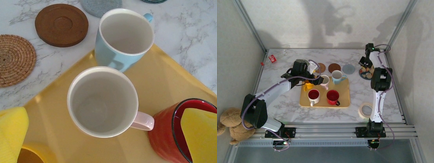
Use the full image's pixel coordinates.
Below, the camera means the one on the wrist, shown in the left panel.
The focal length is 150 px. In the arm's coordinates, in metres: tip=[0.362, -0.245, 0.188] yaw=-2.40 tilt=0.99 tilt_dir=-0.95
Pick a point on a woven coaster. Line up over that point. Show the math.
Woven coaster: pixel (4, 60)
Spot straight below the gripper: (91, 127)
Error right in the image: about -0.154 m
Error up in the image: about 0.115 m
Image right, in the arm's axes = (cos(yaw), sin(yaw)) = (cos(-2.40), sin(-2.40)) = (-0.737, -0.675)
Image up, in the arm's axes = (-sin(yaw), cos(yaw)) = (0.675, -0.737)
Move = error right * image right + error up * image up = -0.154 * (-0.737, -0.675) + 0.115 * (0.675, -0.737) = (0.191, 0.019) m
Target = tip + move = (0.362, -0.245) + (0.191, 0.019) = (0.553, -0.226) m
Length of the move = sqrt(0.191^2 + 0.019^2) = 0.192 m
Lined up before the move (within 0.02 m)? 0.192 >= 0.02, so no
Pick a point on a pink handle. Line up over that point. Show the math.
Pink handle: pixel (144, 121)
Spot straight below the gripper: (91, 127)
Error right in the image: about 0.065 m
Error up in the image: about 0.010 m
Image right, in the arm's axes = (cos(yaw), sin(yaw)) = (cos(-2.40), sin(-2.40)) = (-0.737, -0.675)
Image up, in the arm's axes = (-sin(yaw), cos(yaw)) = (0.675, -0.737)
Move = error right * image right + error up * image up = 0.065 * (-0.737, -0.675) + 0.010 * (0.675, -0.737) = (-0.041, -0.051) m
Target = tip + move = (0.362, -0.245) + (-0.041, -0.051) = (0.321, -0.296) m
Length of the move = sqrt((-0.041)^2 + (-0.051)^2) = 0.065 m
Lined up before the move (within 0.02 m)? 0.065 >= 0.02, so no
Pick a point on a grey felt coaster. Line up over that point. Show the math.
Grey felt coaster: pixel (101, 0)
Spot straight below the gripper: (91, 127)
Error right in the image: about 0.019 m
Error up in the image: about 0.304 m
Image right, in the arm's axes = (cos(yaw), sin(yaw)) = (cos(-2.40), sin(-2.40)) = (-0.737, -0.675)
Image up, in the arm's axes = (-sin(yaw), cos(yaw)) = (0.675, -0.737)
Move = error right * image right + error up * image up = 0.019 * (-0.737, -0.675) + 0.304 * (0.675, -0.737) = (0.191, -0.237) m
Target = tip + move = (0.362, -0.245) + (0.191, -0.237) = (0.553, -0.482) m
Length of the move = sqrt(0.191^2 + (-0.237)^2) = 0.304 m
Lined up before the move (within 0.02 m)? 0.304 >= 0.02, so no
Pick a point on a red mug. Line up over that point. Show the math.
Red mug: pixel (170, 135)
Spot straight below the gripper: (91, 127)
Error right in the image: about 0.103 m
Error up in the image: about -0.005 m
Image right, in the arm's axes = (cos(yaw), sin(yaw)) = (cos(-2.40), sin(-2.40)) = (-0.737, -0.675)
Image up, in the arm's axes = (-sin(yaw), cos(yaw)) = (0.675, -0.737)
Move = error right * image right + error up * image up = 0.103 * (-0.737, -0.675) + (-0.005) * (0.675, -0.737) = (-0.079, -0.066) m
Target = tip + move = (0.362, -0.245) + (-0.079, -0.066) = (0.283, -0.311) m
Length of the move = sqrt((-0.079)^2 + (-0.066)^2) = 0.103 m
Lined up before the move (within 0.02 m)? 0.103 >= 0.02, so no
